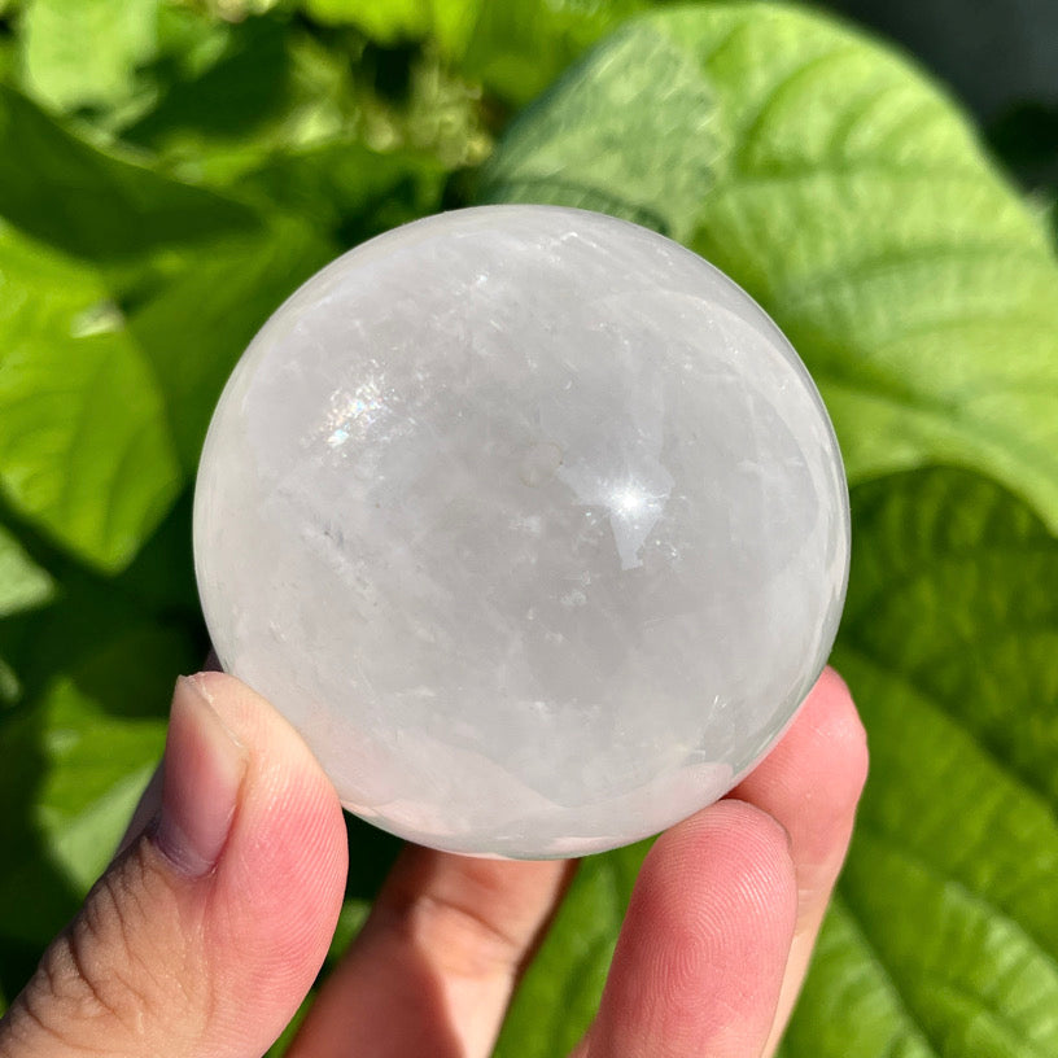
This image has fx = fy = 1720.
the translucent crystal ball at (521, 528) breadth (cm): 6.0
